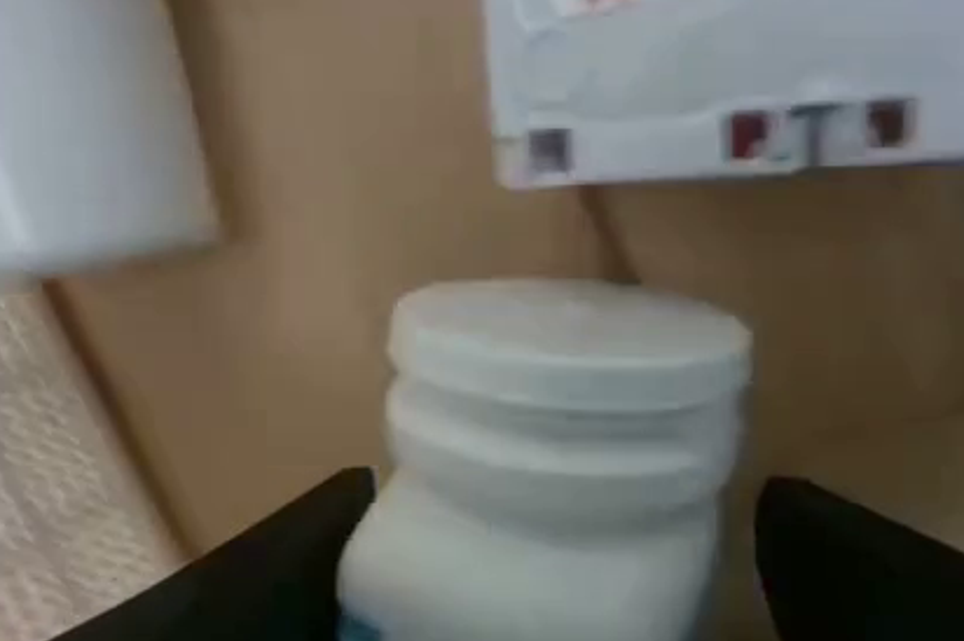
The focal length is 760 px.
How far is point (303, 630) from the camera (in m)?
0.076
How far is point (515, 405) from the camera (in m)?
0.071
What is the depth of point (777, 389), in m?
0.101
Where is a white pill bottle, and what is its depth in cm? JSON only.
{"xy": [551, 480], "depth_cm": 7.0}
